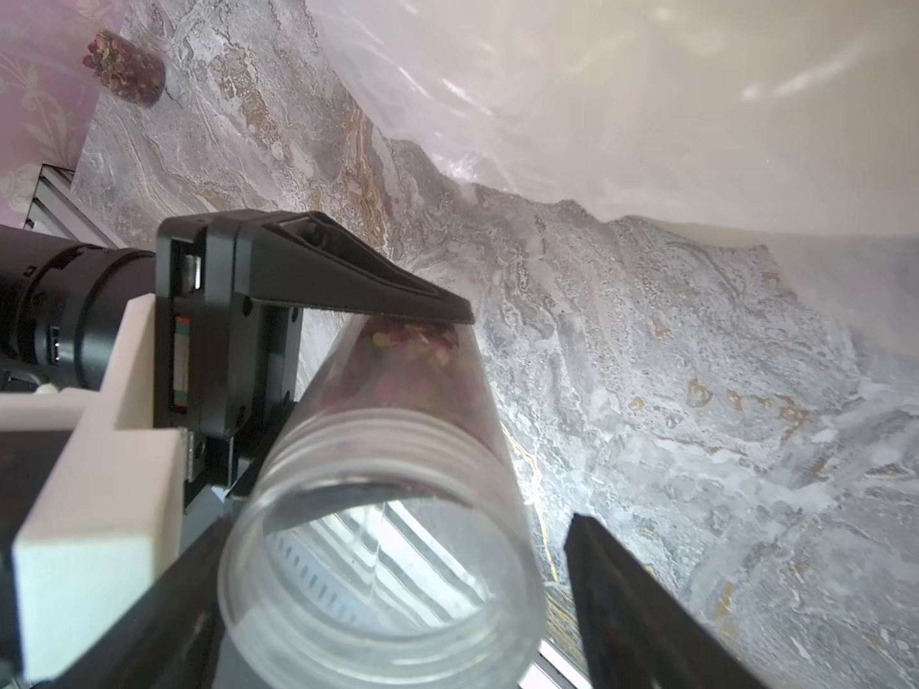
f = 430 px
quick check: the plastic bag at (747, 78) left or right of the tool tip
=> Right.
